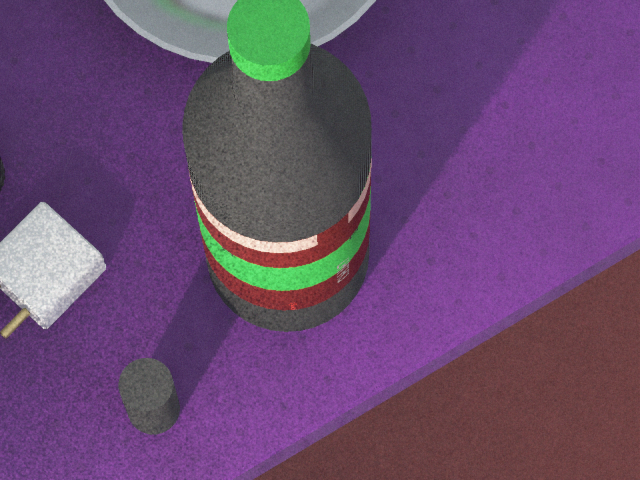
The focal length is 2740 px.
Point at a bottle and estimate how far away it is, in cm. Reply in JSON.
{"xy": [280, 170], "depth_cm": 106.6}
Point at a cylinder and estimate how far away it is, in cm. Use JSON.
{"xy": [149, 396], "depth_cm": 120.8}
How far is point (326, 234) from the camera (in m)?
1.130
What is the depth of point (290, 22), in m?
0.988
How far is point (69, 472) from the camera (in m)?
1.250
